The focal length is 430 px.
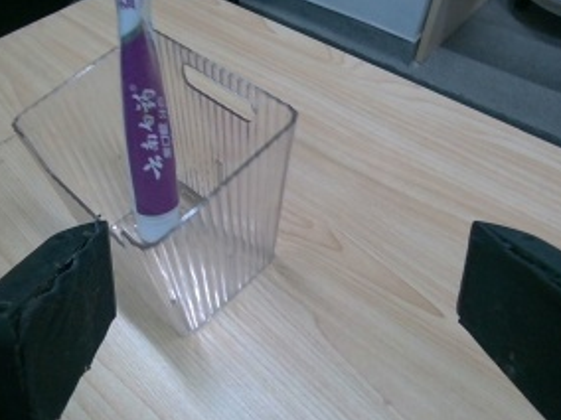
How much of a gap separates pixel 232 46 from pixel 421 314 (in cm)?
30.9

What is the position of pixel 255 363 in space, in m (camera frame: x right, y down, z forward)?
(-0.014, 0.085, 0.235)

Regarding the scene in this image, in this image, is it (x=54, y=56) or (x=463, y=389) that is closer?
(x=463, y=389)

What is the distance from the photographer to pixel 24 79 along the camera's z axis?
383 millimetres

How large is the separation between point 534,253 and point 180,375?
0.650ft

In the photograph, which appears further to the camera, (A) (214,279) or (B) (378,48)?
(B) (378,48)

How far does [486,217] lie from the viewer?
30.4 cm

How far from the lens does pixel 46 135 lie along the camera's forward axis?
0.214 metres

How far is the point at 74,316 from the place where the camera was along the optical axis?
0.240ft

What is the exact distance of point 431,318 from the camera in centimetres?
25.7

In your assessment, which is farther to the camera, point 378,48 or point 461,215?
point 378,48

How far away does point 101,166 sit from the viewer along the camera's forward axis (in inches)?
9.92

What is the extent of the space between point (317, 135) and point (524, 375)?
28.4 centimetres

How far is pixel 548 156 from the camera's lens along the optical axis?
34.2 cm

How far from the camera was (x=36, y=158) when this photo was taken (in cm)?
19.9

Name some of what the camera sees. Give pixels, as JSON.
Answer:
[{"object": "ribbed bin", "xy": [228, 176]}]

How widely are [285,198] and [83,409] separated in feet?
0.592

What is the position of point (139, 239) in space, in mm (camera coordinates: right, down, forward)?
(-94, 20, 279)
